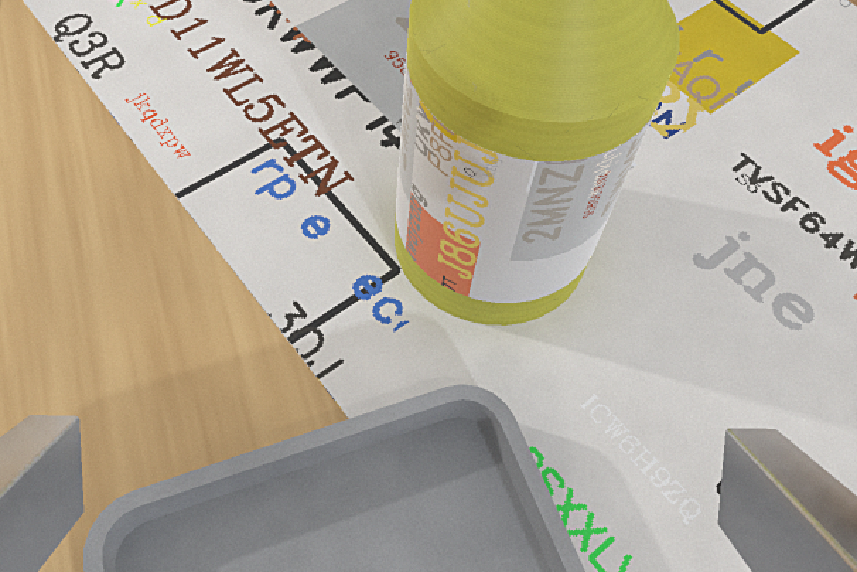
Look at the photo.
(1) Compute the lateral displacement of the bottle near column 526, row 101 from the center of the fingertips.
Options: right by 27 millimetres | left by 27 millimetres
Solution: right by 27 millimetres
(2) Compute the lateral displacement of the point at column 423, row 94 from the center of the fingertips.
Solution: Right by 5 millimetres
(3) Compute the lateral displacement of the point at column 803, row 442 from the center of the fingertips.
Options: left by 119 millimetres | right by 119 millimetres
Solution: right by 119 millimetres
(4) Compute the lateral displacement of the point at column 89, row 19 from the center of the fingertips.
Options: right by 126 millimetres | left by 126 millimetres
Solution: left by 126 millimetres
